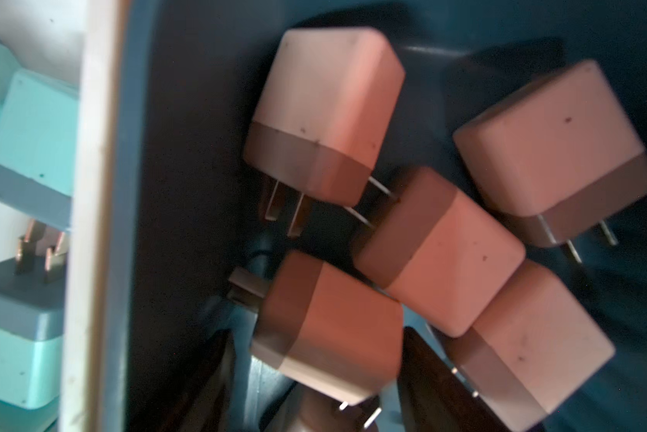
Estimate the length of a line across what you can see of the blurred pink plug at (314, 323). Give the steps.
Physical size ≈ 6.0 cm
Edges: (230, 276), (398, 370)
Apparent size = sqrt((398 - 230)^2 + (370 - 276)^2) = 193 px
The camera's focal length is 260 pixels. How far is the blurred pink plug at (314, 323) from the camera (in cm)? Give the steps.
Depth = focal length * physical size / apparent size = 260 * 6.0 / 193 = 8.1 cm
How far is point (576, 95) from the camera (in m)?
0.077
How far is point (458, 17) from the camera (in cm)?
8.7
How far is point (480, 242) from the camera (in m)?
0.085
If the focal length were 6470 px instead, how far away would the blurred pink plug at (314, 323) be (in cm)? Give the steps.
Depth = focal length * physical size / apparent size = 6470 * 6.0 / 193 = 201.1 cm
